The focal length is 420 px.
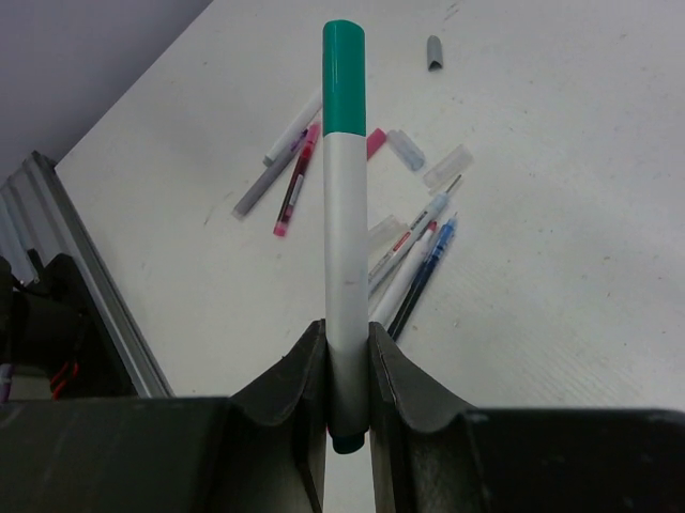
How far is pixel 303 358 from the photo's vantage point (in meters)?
0.103

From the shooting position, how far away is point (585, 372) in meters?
0.255

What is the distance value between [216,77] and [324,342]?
1.464 ft

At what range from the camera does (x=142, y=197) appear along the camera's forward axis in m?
0.452

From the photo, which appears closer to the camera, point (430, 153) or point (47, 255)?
point (430, 153)

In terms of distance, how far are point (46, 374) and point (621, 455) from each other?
48.6cm

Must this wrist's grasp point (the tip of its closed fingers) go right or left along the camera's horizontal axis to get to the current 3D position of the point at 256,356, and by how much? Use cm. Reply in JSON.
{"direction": "left", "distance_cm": 7.5}

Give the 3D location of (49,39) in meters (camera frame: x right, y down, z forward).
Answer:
(-0.348, -0.259, 0.480)

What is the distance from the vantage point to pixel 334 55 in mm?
113

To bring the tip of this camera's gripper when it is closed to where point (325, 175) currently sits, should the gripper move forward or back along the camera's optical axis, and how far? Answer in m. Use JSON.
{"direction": "back", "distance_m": 0.031}

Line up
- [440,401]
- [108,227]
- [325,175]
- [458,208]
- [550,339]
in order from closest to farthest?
1. [440,401]
2. [325,175]
3. [550,339]
4. [458,208]
5. [108,227]

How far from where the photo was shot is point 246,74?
455mm

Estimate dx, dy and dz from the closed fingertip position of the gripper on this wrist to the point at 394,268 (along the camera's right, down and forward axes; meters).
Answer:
(0.034, -0.014, 0.170)

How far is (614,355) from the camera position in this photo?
0.252 meters

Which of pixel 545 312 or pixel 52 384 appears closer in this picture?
pixel 545 312

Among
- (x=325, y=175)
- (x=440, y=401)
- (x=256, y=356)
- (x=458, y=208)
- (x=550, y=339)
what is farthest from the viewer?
(x=256, y=356)

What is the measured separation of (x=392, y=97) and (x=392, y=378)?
33.3 cm

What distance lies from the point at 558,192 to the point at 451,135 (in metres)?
0.096

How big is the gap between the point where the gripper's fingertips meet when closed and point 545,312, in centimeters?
17.9

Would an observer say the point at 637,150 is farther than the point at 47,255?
No

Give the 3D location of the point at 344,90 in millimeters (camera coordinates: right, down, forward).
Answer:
(-2, -47, 114)

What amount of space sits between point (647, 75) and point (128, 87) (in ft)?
1.929

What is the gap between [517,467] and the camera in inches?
1.23

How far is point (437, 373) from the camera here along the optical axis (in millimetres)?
286

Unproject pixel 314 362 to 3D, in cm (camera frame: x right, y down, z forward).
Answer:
(-0.9, 2.4, 10.1)

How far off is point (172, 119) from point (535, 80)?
378 mm

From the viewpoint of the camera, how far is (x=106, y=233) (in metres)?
0.456
